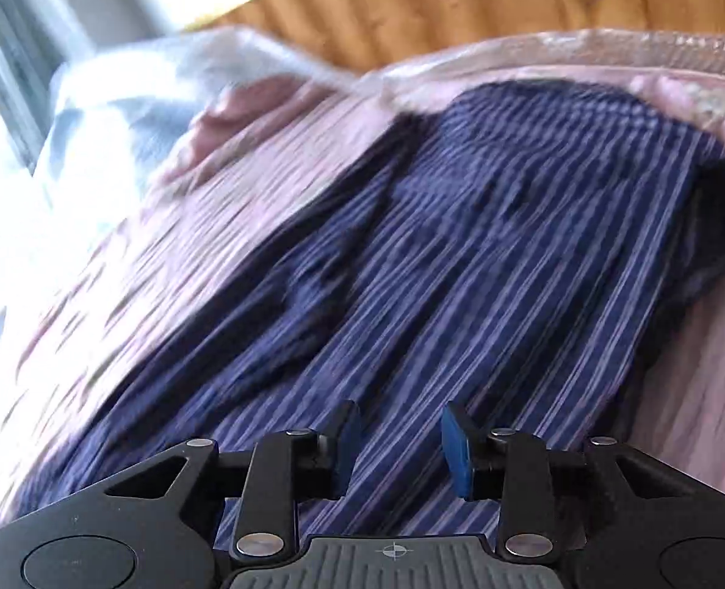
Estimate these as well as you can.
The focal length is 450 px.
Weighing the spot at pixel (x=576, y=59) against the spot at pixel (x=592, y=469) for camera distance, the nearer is the spot at pixel (x=592, y=469).
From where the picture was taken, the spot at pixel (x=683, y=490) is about 6.3 cm away.
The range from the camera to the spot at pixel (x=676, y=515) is 5.4 cm.
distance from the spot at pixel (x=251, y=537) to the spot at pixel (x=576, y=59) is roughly 53.4 cm
